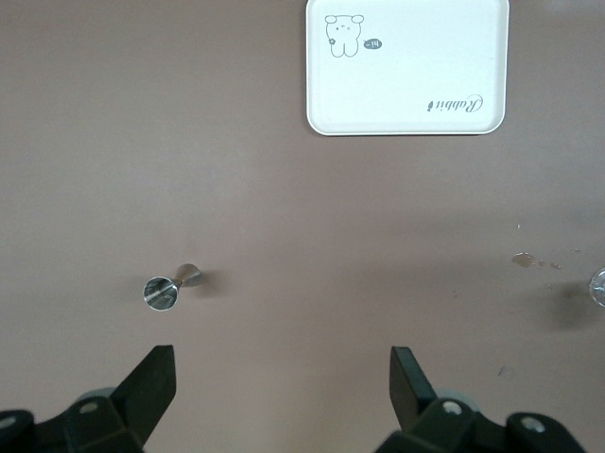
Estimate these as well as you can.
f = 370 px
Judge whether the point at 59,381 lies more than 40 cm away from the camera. yes
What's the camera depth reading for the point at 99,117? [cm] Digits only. 58.1
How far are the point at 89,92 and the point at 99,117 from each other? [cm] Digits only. 4.1
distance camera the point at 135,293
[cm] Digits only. 61.0
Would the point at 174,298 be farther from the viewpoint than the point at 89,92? no
